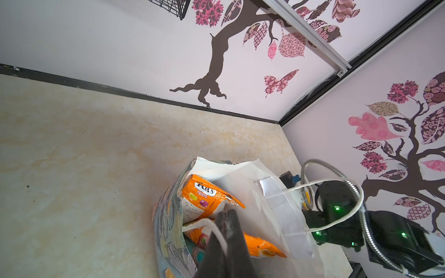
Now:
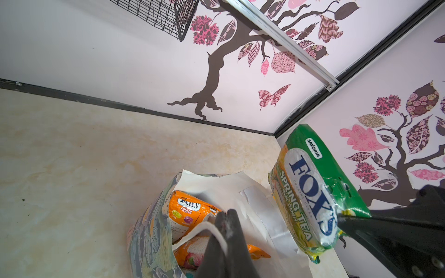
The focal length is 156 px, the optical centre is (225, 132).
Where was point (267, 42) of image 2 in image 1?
[275, 22]
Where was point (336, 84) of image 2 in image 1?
[348, 69]
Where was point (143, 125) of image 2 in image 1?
[145, 112]
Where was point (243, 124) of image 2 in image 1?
[248, 111]
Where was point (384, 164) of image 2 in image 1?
[394, 154]
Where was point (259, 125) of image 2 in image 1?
[264, 113]
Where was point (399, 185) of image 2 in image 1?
[408, 176]
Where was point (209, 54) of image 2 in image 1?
[213, 36]
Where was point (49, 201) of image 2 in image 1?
[53, 187]
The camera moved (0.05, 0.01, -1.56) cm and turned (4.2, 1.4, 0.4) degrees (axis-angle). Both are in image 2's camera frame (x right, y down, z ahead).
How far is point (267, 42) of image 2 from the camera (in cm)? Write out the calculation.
In image 1: (275, 22)
Lens distortion: small, but non-square pixels can throw off triangulation
Depth by eye ≈ 54.8 cm
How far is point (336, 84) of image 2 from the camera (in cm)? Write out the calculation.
In image 1: (348, 69)
Lens distortion: small
With the camera's turn undone = (348, 69) rotated by (-4.2, -1.4, -0.4) degrees = (338, 82)
Shift in x = 338 - 336 = 2 px, too small to triangulate
Depth by eye ≈ 79.7 cm
